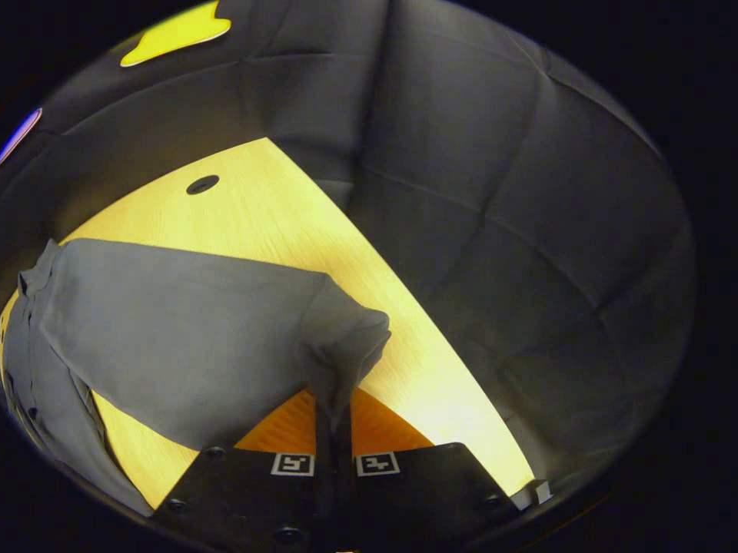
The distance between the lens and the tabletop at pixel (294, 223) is 24.3 centimeters.
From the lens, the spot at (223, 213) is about 24.6 centimeters away.
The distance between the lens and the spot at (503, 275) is 45.5 centimeters.
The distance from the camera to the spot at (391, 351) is 17.2 centimeters.
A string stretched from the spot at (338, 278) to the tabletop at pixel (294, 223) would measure 9.0 centimeters.
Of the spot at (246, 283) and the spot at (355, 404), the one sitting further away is the spot at (246, 283).
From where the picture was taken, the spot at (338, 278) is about 20.7 centimeters away.
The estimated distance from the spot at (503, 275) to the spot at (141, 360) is 57.3 centimeters.
